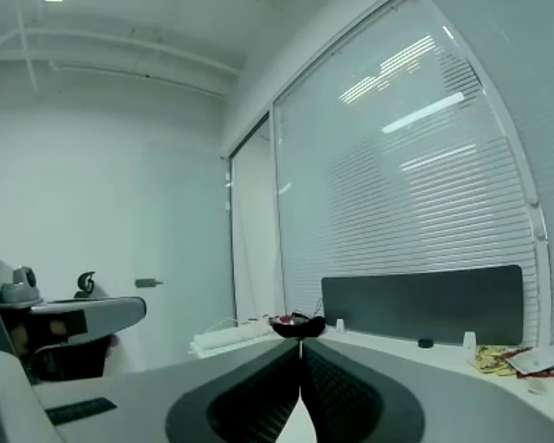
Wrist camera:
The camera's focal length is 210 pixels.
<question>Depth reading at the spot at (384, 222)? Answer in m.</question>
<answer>0.77</answer>
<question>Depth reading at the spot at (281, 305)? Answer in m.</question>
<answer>1.27</answer>
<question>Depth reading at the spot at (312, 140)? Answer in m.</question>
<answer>1.20</answer>
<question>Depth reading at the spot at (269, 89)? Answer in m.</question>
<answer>1.65</answer>
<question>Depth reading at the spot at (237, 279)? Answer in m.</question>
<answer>2.01</answer>
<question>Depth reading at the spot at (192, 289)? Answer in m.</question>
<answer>1.87</answer>
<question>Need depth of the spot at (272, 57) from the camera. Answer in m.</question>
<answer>1.69</answer>
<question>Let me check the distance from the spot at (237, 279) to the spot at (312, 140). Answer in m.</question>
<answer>1.45</answer>
